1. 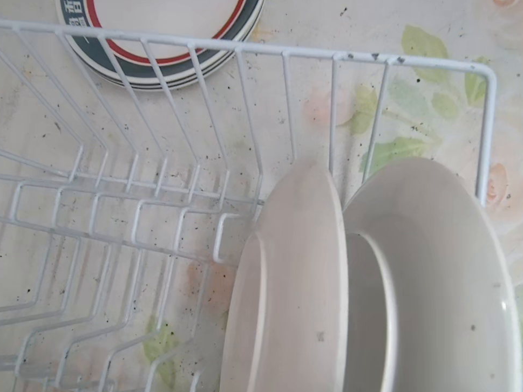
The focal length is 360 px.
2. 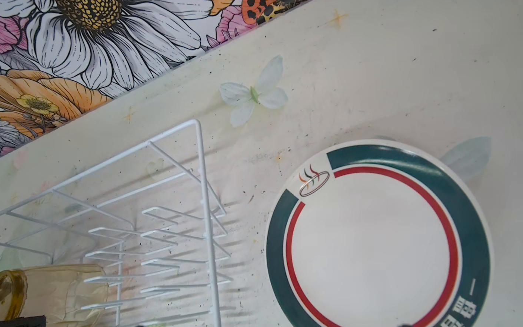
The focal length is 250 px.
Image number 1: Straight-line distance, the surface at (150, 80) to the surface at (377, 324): 0.243m.
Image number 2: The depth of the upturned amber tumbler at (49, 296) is 0.270m.
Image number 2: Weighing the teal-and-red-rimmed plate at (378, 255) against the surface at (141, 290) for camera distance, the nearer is the teal-and-red-rimmed plate at (378, 255).
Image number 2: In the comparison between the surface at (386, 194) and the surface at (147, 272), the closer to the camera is the surface at (386, 194).
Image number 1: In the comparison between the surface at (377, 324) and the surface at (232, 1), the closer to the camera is the surface at (377, 324).
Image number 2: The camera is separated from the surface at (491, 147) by 0.228m.
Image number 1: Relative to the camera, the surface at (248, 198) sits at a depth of 0.293m.
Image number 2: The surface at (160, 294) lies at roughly 0.311m from the camera.
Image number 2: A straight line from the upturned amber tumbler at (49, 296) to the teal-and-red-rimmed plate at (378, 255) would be 0.350m long.
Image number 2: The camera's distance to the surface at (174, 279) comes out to 0.315m.
